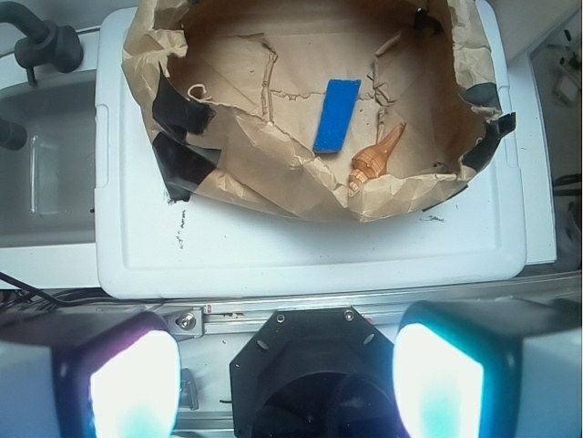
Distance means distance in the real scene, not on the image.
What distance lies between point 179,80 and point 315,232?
0.654ft

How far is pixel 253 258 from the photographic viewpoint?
0.988 ft

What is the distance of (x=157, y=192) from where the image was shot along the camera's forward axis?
30.5 cm

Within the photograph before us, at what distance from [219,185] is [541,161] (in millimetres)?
340

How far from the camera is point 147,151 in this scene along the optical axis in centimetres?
30.6

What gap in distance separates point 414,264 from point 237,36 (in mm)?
288

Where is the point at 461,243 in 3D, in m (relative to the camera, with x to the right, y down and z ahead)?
(0.189, 0.020, 0.301)

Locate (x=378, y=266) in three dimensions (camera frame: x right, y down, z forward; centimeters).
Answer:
(10.2, 4.4, 30.0)

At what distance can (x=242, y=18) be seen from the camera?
287 millimetres

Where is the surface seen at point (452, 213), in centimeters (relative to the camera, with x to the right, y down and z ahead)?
(18.0, -1.1, 30.1)

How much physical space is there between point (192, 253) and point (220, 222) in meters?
0.04

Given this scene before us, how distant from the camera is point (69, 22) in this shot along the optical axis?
309 millimetres

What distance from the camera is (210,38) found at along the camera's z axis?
0.29 metres

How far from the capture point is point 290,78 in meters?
0.29

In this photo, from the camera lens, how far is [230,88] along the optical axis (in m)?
0.29

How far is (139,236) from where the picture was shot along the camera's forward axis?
0.30m

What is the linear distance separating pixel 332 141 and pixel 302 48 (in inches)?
4.01

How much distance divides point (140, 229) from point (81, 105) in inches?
6.51
